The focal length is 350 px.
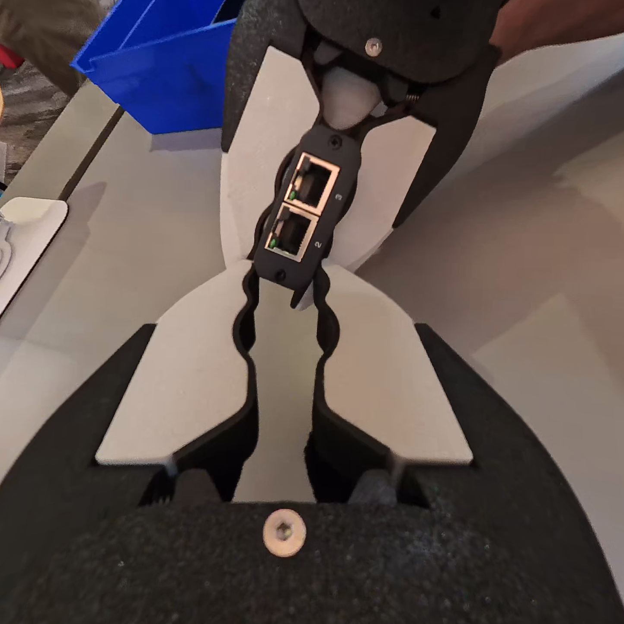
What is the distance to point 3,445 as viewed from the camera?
29.2 cm

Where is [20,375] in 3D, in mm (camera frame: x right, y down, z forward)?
(-280, 59, 320)

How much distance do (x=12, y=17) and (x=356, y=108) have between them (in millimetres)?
1542

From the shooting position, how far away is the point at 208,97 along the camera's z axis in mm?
326

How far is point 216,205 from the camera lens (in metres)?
0.323

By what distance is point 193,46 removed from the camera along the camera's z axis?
27.0cm

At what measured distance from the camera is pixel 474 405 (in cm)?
7.6

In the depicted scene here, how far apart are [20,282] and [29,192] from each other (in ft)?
0.598

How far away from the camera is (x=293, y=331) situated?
245mm

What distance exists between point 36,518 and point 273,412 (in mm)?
177

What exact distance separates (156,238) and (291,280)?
26.8cm

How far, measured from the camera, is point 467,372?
0.083 metres

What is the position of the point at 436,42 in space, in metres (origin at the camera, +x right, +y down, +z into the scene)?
(0.043, -0.094, 0.119)

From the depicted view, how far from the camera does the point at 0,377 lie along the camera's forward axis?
0.328 metres

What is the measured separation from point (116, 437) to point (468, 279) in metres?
0.209

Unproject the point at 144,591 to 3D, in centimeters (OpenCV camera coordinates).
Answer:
(-2.1, 3.5, 4.5)

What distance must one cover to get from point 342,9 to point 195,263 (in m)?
0.229

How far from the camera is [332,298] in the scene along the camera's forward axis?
4.10 inches
